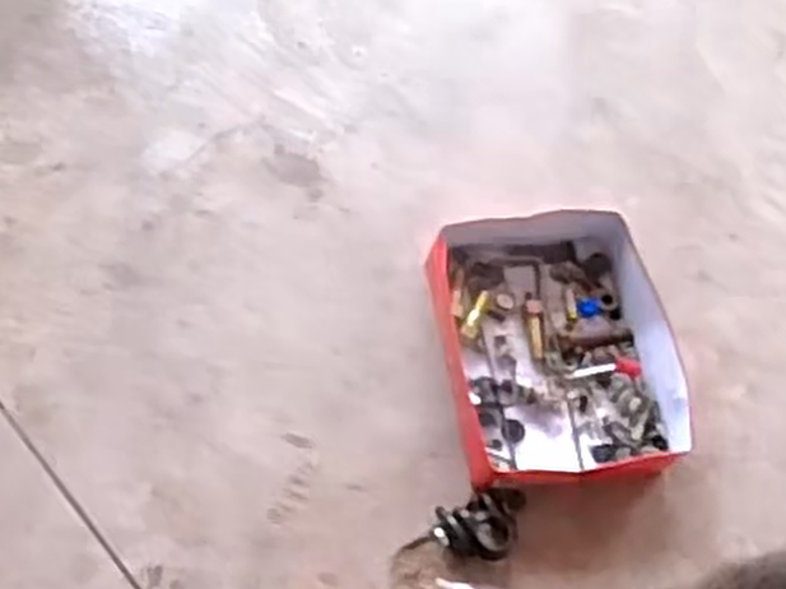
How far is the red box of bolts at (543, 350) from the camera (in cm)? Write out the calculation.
Endpoints: (532, 215), (589, 482)
Real size ~ 21.2 cm
Size in pixels = sqrt((589 - 532)**2 + (482 - 215)**2) = 273 px
Focal length ~ 1000 px
Depth = focal length * real size / size in pixels = 1000 * 21.2 / 273 = 77.7 cm
